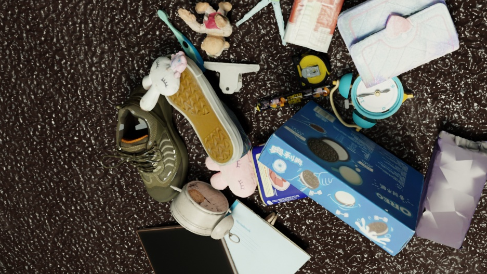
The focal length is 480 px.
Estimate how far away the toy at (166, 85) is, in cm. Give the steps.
Opposite edges: (172, 54), (152, 109)
Actual span ≈ 10.1 cm
Apparent span = √((172 - 152)² + (109 - 54)²) = 59 px
Distance from the camera = focal length × actual span / apparent span = 480 × 10.1 / 59 = 82.2 cm
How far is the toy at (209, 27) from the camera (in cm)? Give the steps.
Opposite edges: (207, 2), (208, 55)
Actual span ≈ 8.9 cm
Apparent span = √((208 - 207)² + (55 - 2)²) = 53 px
Distance from the camera = focal length × actual span / apparent span = 480 × 8.9 / 53 = 80.6 cm
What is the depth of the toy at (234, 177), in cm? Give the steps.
Opposite edges: (205, 164), (254, 165)
Actual span ≈ 9.2 cm
Apparent span = √((254 - 205)² + (165 - 164)²) = 49 px
Distance from the camera = focal length × actual span / apparent span = 480 × 9.2 / 49 = 90.1 cm
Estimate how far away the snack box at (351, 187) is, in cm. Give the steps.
Opposite edges: (273, 133), (414, 232)
Actual span ≈ 26.9 cm
Apparent span = √((414 - 273)² + (232 - 133)²) = 172 px
Distance from the camera = focal length × actual span / apparent span = 480 × 26.9 / 172 = 75.1 cm
